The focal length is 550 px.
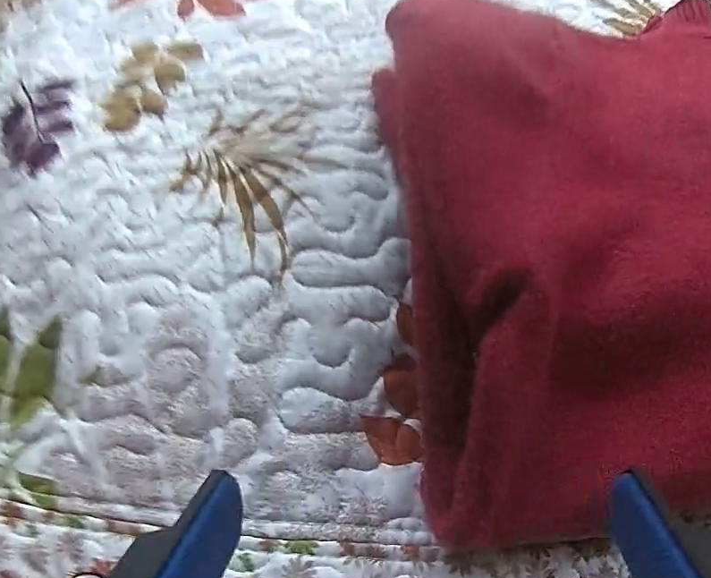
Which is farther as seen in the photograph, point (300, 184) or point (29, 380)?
point (300, 184)

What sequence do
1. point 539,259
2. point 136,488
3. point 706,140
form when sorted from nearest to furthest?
point 539,259
point 136,488
point 706,140

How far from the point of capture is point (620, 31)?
0.364 meters

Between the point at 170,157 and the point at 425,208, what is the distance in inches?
6.01

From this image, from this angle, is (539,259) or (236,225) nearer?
(539,259)

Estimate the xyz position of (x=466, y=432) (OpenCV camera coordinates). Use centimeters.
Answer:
(3.9, 5.1, 18.8)

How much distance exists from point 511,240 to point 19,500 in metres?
0.231

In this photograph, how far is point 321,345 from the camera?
23.3 cm

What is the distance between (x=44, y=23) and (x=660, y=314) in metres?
0.453

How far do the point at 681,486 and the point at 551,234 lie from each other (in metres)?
0.113

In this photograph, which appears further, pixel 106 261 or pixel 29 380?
pixel 106 261

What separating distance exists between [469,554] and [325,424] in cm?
8.0

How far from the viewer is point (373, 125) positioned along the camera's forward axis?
0.961 feet

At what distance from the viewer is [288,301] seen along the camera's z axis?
9.56 inches

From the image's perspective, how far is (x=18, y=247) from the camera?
244 mm

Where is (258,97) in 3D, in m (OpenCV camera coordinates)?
(-0.059, -0.113, 0.306)

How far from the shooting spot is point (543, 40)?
25.7 centimetres

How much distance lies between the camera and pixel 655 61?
0.279 meters

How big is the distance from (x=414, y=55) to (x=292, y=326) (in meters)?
0.131

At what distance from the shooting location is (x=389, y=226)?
26.4 cm

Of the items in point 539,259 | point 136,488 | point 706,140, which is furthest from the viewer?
point 706,140

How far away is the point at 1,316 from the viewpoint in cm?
22.9

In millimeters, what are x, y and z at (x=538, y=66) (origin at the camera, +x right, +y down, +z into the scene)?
(87, -111, 243)
